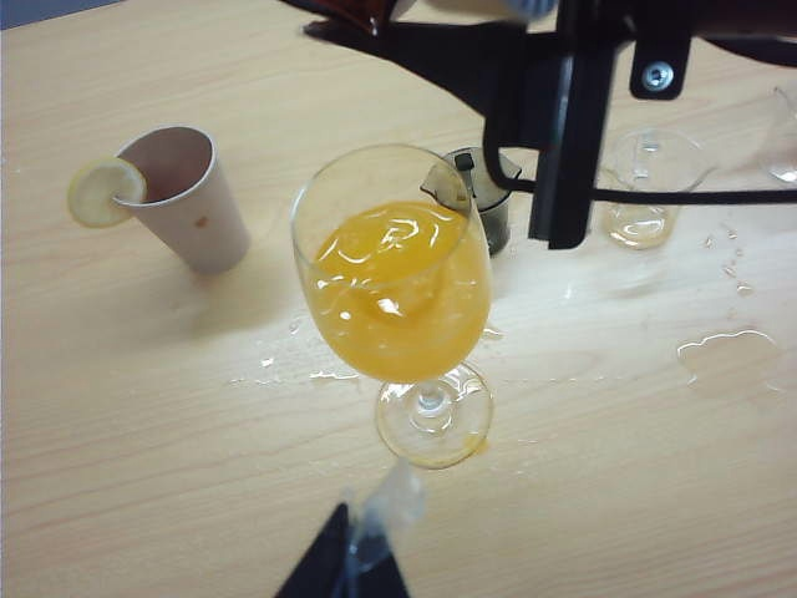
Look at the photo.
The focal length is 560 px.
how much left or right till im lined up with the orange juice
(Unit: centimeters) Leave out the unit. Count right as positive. 0.4
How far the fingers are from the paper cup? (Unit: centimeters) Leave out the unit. 32.9
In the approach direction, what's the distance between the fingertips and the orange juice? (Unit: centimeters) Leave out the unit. 10.9
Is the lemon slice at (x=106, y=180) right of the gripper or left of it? left
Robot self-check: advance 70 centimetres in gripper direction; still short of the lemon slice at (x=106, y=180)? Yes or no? no
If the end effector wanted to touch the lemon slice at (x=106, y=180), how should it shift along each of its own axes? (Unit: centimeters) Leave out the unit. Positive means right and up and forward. -18.7, -2.9, 28.8
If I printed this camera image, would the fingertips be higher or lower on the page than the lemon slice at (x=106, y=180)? lower
